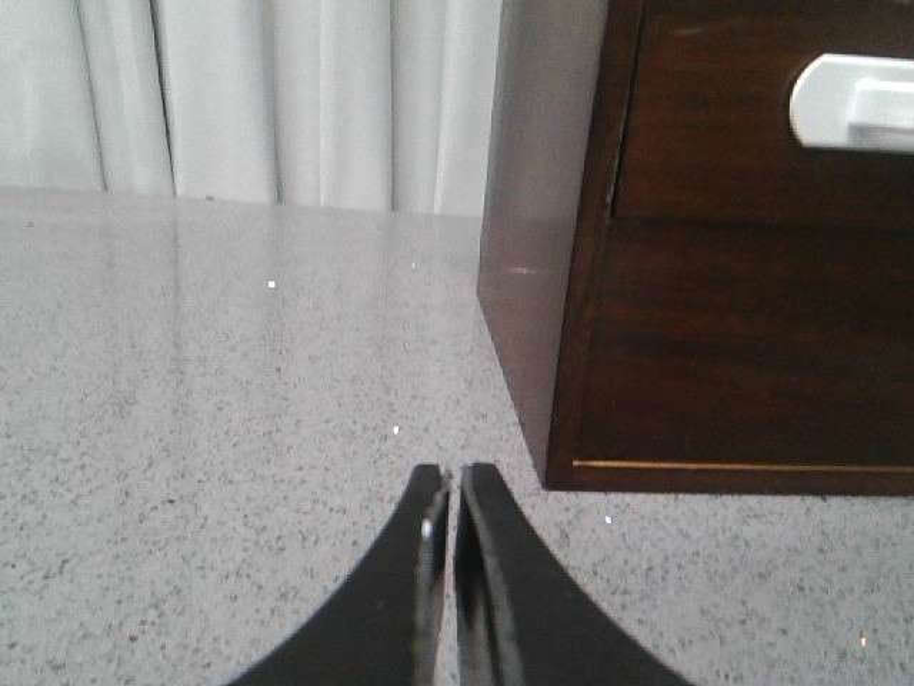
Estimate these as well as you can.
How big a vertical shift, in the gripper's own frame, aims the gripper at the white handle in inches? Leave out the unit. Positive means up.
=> 2.1
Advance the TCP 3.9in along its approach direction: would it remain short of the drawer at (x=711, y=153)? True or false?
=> true
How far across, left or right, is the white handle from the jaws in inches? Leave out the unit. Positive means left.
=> -5.4
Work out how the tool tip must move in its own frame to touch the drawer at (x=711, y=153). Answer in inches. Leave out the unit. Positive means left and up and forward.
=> (-3.7, 1.5, 6.2)
